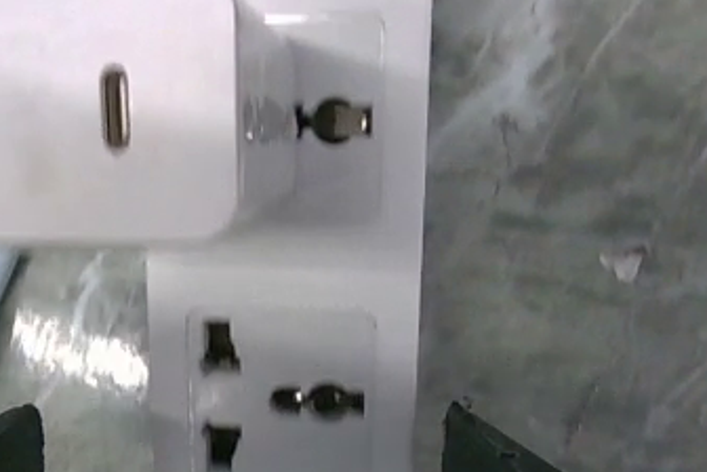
Looking at this photo, which direction (right or left) should the gripper shift to avoid the white socket strip? left
Tell me: does a rightward step of the gripper take it away from the white adapter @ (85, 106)? Reply YES or NO. YES
Thinking about the white adapter, would the white socket strip need to go farther away from the camera or closer to the camera to end up in the same spot? closer
In this photo, which way must the white adapter travel vertically to reach the white socket strip: up or down? down
